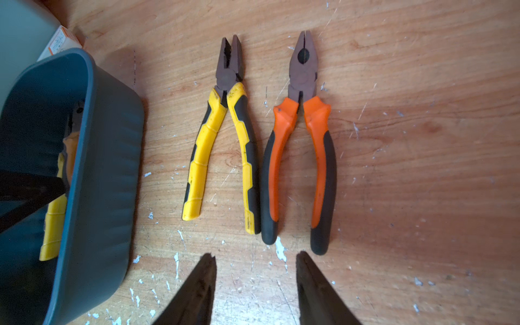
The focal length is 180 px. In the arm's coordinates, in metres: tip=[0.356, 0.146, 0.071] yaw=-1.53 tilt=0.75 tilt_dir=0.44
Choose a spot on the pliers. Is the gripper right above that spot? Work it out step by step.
Pliers: pixel (303, 76)
Where the gripper would land: (279, 241)
Gap right in the picture ≈ 0.026 m
Gap up in the picture ≈ 0.122 m
Picture right, in the arm's axes = (cos(yaw), sin(yaw)) = (cos(-1.53), sin(-1.53)) = (0.041, -0.999)
Picture up, in the arm's axes = (-sin(yaw), cos(yaw)) = (0.999, 0.041)
Move = gap right × picture right + gap up × picture up = 0.026 × (0.041, -0.999) + 0.122 × (0.999, 0.041) = (0.123, -0.021) m
New position = tip + move = (0.356, 0.146) + (0.123, -0.021) = (0.479, 0.125) m
Length of the move = √(0.123² + (-0.021)²) = 0.125 m
Lined up (within 0.02 m)? 0.125 ≥ 0.02, so no
